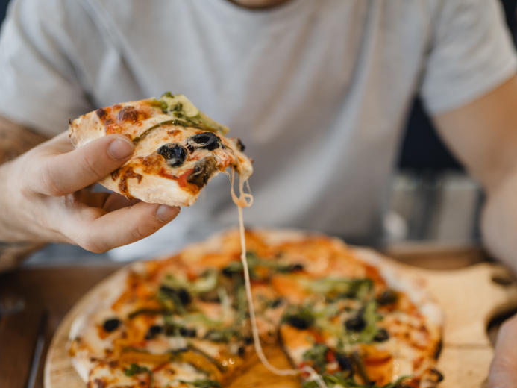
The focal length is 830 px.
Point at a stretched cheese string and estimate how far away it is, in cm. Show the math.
Location: (249, 297)
Edges: (229, 176), (287, 375)
Apparent size = sqrt((287 - 229)**2 + (375 - 176)**2) = 207 px
Real size ~ 15.0 cm
Depth = focal length * real size / apparent size = 830 * 15.0 / 207 = 60.1 cm
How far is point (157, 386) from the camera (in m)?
0.58
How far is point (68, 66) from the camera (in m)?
0.74
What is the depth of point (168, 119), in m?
0.54
